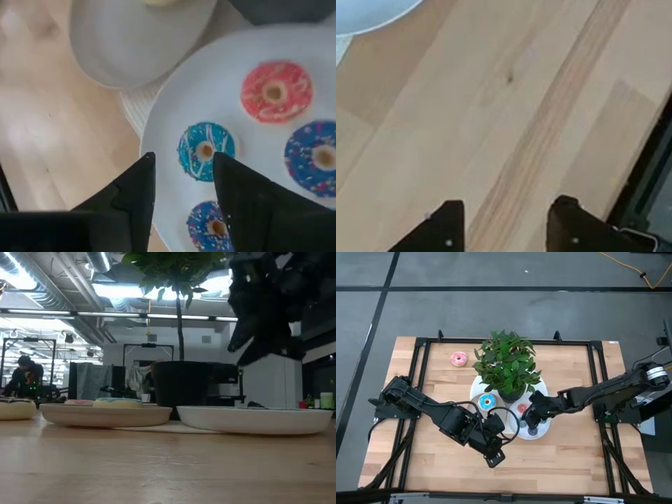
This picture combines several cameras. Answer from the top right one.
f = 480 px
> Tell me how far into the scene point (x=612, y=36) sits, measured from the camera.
40.1 cm.
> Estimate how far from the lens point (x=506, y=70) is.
36.5 cm.
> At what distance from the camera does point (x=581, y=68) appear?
38.8 cm.
